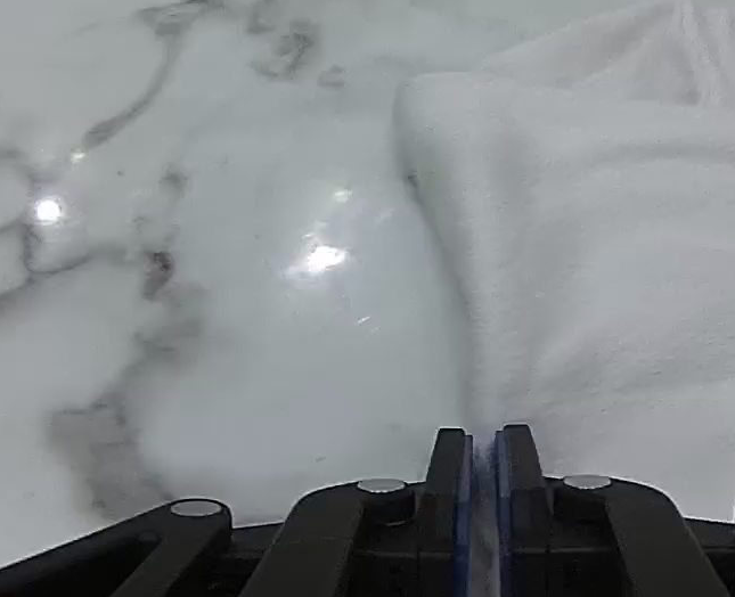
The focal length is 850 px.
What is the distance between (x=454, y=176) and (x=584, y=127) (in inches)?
1.36

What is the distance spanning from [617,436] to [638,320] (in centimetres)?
2.5

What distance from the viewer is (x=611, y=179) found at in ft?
0.628

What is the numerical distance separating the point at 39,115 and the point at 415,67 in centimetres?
11.1

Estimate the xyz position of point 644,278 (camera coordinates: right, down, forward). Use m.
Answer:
(0.058, -0.004, 0.173)

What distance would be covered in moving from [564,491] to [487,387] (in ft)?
0.190

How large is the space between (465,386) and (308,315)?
0.041m

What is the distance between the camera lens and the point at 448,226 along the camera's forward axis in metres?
0.194

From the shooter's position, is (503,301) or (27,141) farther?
(27,141)

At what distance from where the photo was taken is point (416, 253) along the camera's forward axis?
20.1cm

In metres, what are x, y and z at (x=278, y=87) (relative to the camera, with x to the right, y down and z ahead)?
(-0.026, -0.058, 0.232)

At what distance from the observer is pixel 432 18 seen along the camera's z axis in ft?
0.802

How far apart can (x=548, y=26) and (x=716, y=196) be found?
84mm

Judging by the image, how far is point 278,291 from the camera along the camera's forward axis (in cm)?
19.7

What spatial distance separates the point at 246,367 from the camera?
18.7cm

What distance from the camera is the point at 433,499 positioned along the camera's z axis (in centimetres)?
11.1

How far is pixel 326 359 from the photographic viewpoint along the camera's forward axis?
0.187m

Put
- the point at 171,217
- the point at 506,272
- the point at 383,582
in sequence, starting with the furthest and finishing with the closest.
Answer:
1. the point at 171,217
2. the point at 506,272
3. the point at 383,582

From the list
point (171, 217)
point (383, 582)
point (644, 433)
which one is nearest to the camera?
point (383, 582)

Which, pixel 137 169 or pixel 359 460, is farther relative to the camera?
pixel 137 169

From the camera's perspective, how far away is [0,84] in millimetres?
242

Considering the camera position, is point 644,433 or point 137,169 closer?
point 644,433

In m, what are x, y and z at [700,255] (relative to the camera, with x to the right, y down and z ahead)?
(0.072, -0.009, 0.175)
